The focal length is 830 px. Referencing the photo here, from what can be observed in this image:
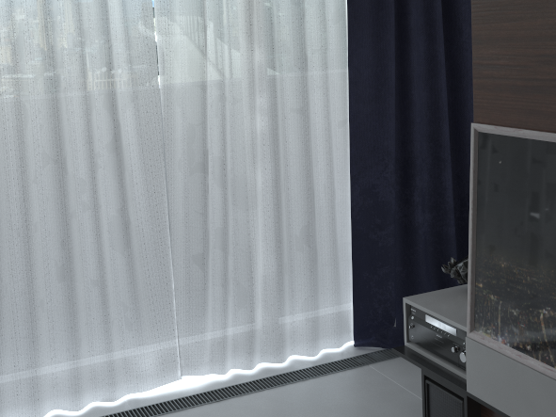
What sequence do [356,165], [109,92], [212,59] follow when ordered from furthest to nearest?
1. [356,165]
2. [212,59]
3. [109,92]

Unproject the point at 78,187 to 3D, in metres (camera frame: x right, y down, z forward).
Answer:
(-0.82, -0.08, 3.38)

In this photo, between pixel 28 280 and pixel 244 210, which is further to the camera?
pixel 244 210

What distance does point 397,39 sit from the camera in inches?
155

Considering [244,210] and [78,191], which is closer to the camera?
[78,191]

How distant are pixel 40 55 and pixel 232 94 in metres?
0.86

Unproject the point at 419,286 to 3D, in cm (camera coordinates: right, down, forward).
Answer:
(69, 38, 419)

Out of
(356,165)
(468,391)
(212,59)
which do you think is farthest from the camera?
(356,165)

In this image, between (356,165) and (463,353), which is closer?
(463,353)

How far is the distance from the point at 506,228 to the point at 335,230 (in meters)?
1.40

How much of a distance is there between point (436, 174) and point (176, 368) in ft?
5.08

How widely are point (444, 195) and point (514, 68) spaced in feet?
5.45

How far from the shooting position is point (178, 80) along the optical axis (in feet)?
11.5

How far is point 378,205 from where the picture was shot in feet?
13.1

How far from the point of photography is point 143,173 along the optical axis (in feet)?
11.4

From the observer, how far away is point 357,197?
3947 millimetres

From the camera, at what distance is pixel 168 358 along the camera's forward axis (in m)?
3.67

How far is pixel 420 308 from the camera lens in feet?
10.2

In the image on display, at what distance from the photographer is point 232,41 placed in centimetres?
357

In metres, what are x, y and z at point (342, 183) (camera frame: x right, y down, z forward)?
(0.30, -0.12, 3.94)

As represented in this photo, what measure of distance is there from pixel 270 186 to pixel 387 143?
61 cm

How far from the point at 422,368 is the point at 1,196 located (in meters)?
1.72

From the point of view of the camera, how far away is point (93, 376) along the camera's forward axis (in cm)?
355
